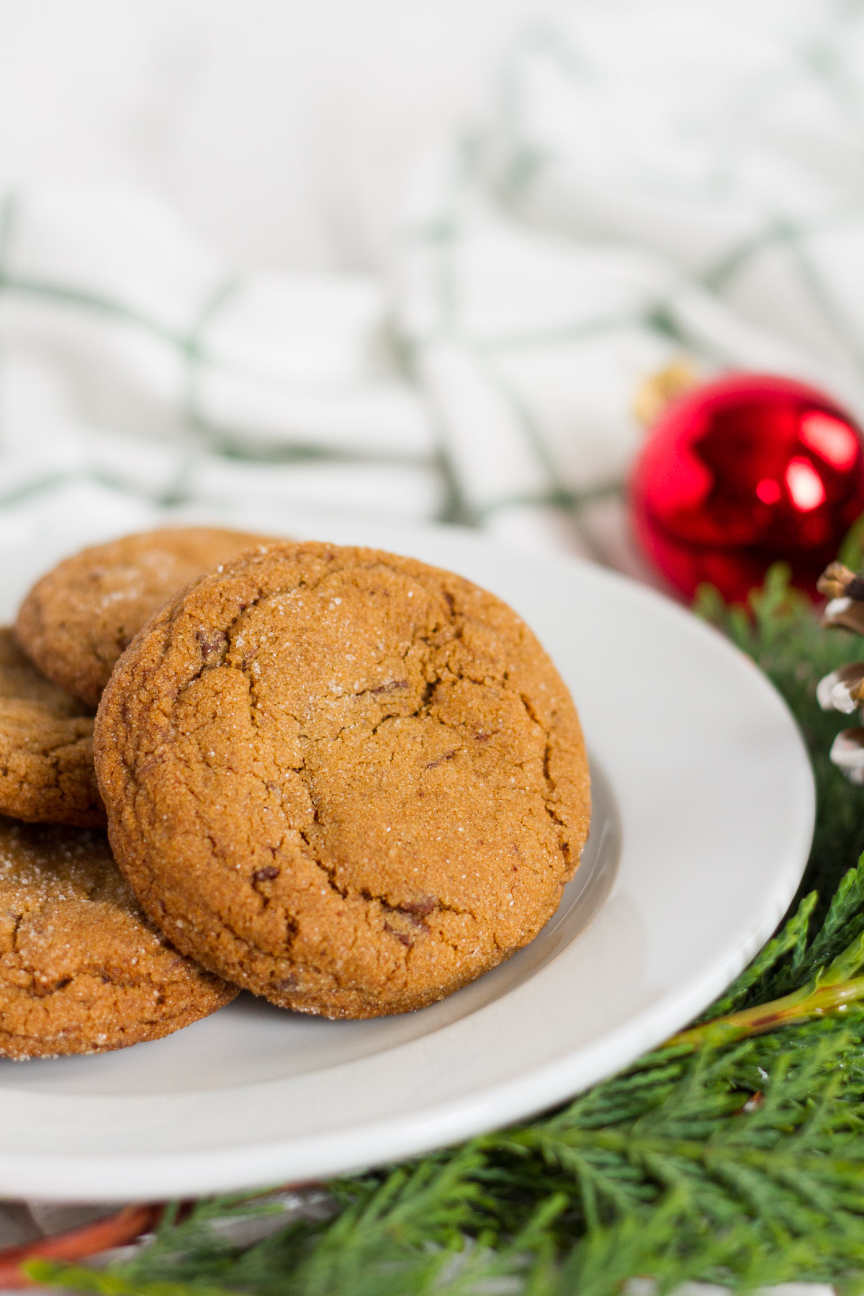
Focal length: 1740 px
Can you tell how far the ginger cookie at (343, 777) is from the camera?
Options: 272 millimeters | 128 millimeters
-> 272 millimeters
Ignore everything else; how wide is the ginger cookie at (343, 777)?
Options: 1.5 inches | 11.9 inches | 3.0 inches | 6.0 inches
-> 3.0 inches
